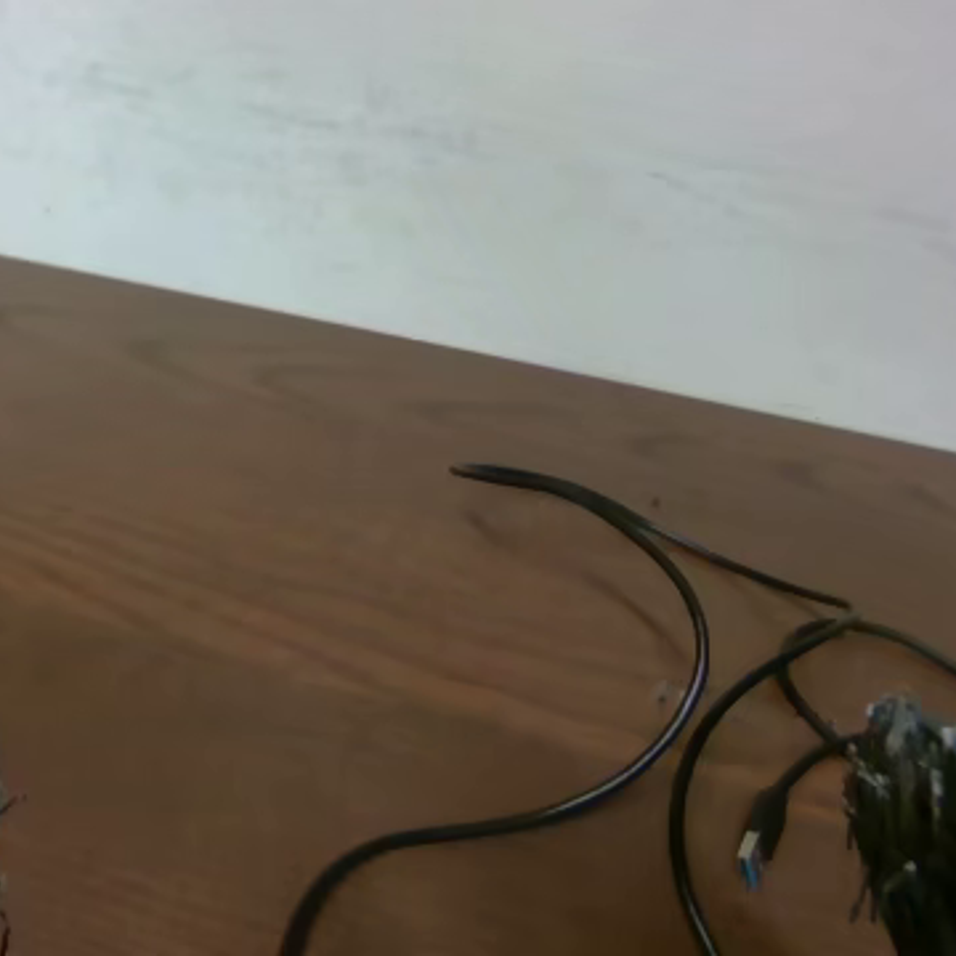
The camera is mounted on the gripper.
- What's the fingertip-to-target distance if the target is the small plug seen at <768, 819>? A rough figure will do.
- 25 cm
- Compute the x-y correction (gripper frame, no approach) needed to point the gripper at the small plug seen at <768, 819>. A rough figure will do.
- right 13 cm, down 16 cm
